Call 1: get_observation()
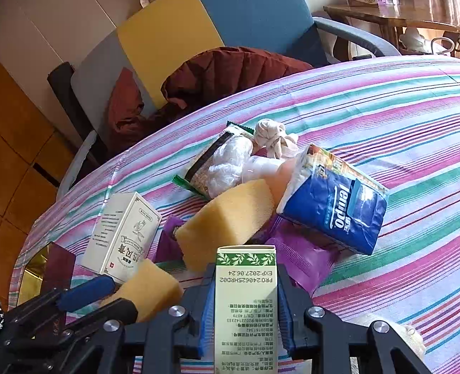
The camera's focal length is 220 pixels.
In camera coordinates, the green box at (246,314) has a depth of 9 centimeters.
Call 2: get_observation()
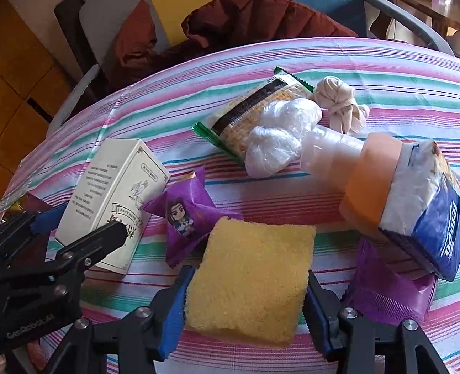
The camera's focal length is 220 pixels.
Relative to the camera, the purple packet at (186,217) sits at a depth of 13 centimeters.
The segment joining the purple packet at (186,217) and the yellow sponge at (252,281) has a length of 6 centimeters.
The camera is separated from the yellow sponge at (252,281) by 10 centimeters.
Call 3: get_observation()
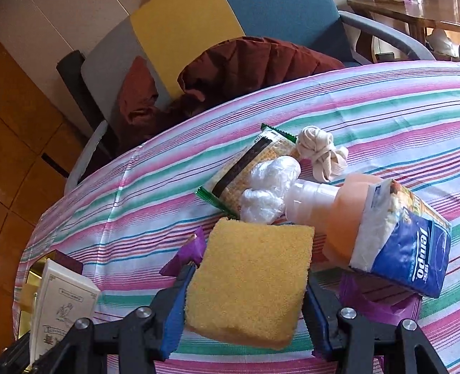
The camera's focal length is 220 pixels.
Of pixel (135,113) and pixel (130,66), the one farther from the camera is pixel (130,66).
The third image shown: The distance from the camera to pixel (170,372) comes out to 13 centimeters.
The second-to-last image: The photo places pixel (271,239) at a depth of 11 centimeters.
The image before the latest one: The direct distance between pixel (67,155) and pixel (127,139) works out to 27 centimeters.
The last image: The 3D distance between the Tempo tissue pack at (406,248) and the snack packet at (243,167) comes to 15 centimeters.
